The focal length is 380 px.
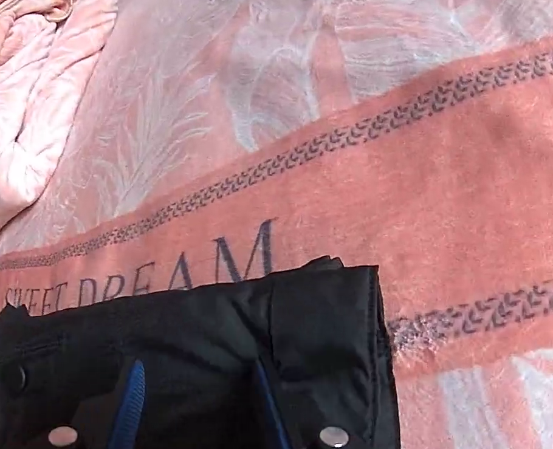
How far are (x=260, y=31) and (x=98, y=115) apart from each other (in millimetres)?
253

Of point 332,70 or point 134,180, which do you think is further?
point 134,180

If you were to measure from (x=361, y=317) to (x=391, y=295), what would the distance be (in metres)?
0.050

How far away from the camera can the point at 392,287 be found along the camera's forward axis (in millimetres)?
163

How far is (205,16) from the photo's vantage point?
1.206ft

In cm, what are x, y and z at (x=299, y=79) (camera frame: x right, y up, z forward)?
(1.9, 10.1, 24.8)

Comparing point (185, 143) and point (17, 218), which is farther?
point (17, 218)

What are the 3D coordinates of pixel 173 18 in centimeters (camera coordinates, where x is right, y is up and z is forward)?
(-11.7, 27.1, 41.8)

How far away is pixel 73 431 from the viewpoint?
62mm

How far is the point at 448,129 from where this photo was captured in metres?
0.176

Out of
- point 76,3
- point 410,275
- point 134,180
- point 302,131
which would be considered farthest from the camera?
point 76,3

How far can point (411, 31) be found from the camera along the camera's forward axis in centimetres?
21.1

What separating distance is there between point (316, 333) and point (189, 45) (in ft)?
1.133

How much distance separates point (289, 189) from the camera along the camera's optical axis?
0.216 metres

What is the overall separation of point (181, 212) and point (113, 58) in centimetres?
37.5

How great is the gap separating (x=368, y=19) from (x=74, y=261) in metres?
0.338

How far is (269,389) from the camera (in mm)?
91

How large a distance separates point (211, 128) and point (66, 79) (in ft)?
1.195

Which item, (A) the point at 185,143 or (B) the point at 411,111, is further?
(A) the point at 185,143

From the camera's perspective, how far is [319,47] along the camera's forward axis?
0.817 feet

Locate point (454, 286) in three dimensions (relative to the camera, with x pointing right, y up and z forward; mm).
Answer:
(79, -24, 148)

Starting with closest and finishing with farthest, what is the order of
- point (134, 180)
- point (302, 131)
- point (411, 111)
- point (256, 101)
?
point (411, 111), point (302, 131), point (256, 101), point (134, 180)

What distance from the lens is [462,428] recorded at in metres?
0.121
